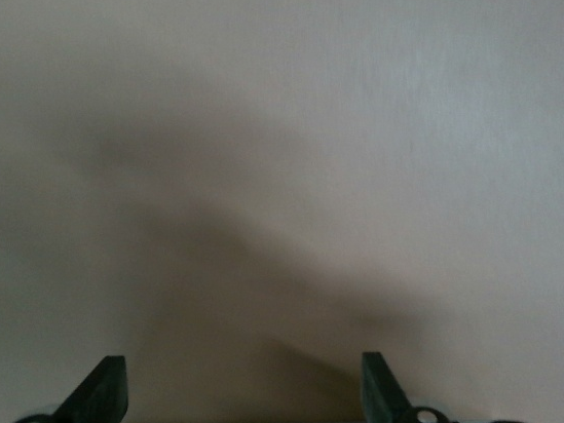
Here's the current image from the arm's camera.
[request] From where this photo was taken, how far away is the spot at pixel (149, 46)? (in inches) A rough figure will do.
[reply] 8
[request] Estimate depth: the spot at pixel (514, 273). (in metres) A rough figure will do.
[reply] 0.24
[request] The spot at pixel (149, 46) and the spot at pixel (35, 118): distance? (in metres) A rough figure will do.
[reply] 0.08
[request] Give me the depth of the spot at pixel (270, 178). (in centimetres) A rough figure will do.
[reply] 23
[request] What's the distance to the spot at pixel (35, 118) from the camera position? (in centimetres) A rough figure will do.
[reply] 22
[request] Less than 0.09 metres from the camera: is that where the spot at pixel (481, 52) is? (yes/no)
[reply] No.
